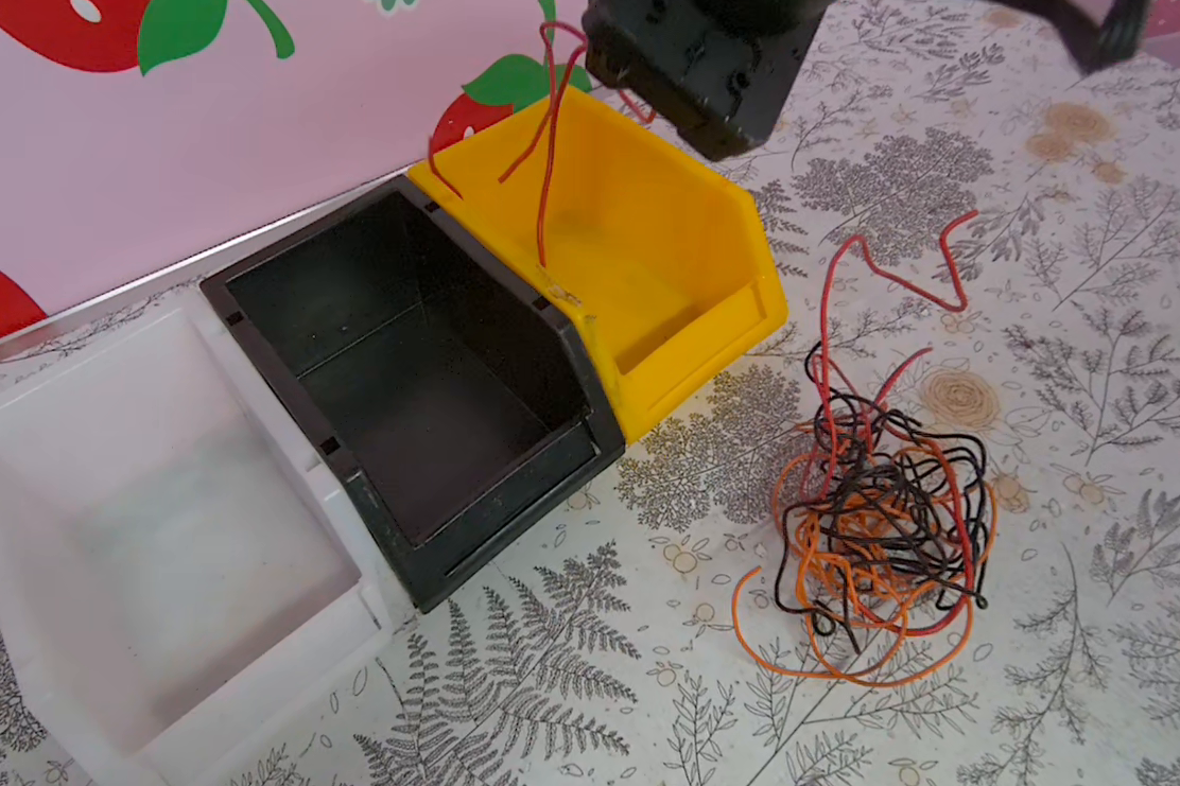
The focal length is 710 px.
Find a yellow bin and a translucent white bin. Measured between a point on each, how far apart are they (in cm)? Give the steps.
Yellow bin: at (664, 283), depth ~ 43.6 cm
Translucent white bin: at (183, 565), depth ~ 34.9 cm
Offset in the image plane ~ 28.9 cm
Depth offset = 43.6 - 34.9 = 8.7 cm
Total distance = sqrt(offset in the image plane**2 + depth offset**2) = sqrt(28.9**2 + 8.7**2) = 30.2 cm
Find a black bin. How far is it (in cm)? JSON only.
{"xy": [431, 371], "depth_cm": 40.9}
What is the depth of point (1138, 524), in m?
0.34
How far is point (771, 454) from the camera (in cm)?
37.0
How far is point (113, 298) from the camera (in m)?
0.48
